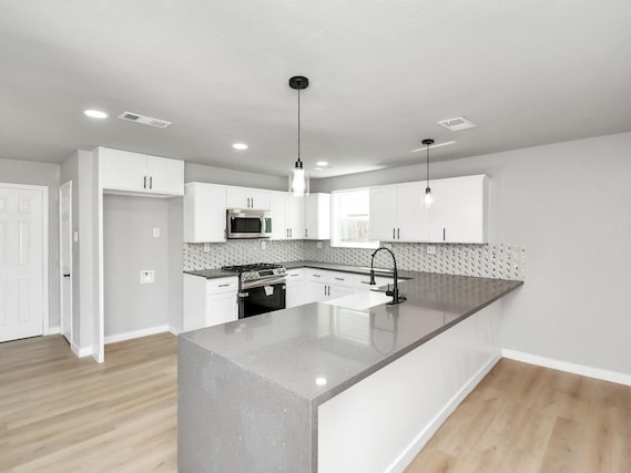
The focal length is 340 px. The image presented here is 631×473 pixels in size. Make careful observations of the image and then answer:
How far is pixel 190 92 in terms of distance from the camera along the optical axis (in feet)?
7.55

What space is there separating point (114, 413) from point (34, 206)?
135 inches

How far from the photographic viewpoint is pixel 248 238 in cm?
488

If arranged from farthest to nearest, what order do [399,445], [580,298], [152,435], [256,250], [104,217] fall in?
[256,250] → [104,217] → [580,298] → [152,435] → [399,445]

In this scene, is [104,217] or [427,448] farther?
[104,217]

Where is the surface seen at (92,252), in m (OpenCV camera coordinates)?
(-2.55, 0.18, 3.91)

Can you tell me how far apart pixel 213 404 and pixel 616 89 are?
309cm

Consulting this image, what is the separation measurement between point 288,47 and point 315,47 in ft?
0.44

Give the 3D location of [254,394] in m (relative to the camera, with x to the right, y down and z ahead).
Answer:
(-0.25, 0.65, 1.39)

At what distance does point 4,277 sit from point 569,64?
246 inches

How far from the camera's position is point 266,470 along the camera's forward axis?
4.41 ft

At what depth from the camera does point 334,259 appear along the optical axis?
574 centimetres

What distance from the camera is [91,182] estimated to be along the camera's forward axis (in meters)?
3.91

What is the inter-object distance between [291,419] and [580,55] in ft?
7.52

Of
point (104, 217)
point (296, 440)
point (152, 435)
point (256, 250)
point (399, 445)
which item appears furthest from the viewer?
point (256, 250)

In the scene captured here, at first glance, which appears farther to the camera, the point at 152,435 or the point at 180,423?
the point at 152,435

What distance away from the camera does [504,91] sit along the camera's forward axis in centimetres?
224

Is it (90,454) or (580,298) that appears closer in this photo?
(90,454)

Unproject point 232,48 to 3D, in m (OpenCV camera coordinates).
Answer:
(-0.43, -0.97, 1.75)

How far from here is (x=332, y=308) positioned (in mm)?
2434

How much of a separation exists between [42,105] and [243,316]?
2.96m

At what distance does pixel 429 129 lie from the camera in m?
3.06

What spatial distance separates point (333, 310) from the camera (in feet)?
7.77
